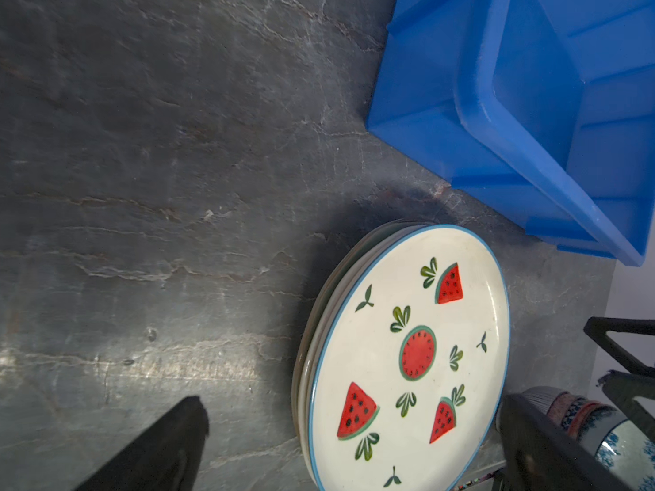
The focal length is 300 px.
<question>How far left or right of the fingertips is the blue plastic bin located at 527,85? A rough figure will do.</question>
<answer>Right 8 inches</answer>
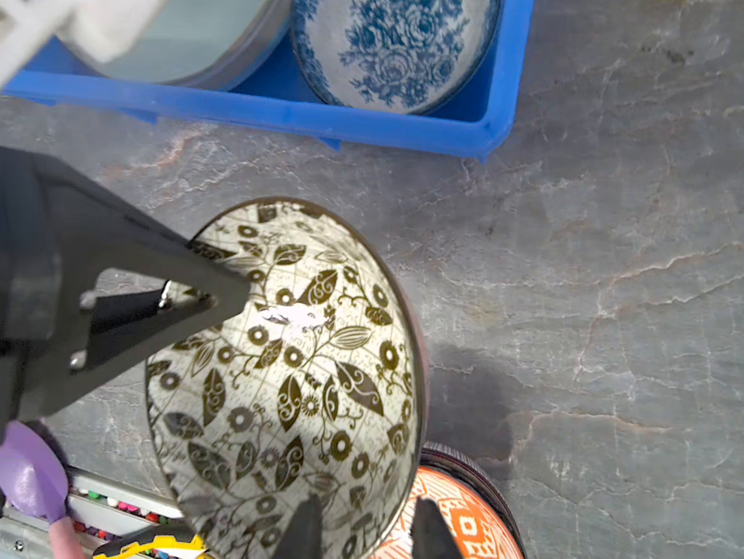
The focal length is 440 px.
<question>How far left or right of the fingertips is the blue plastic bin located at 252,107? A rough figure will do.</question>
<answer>Left 2 inches</answer>
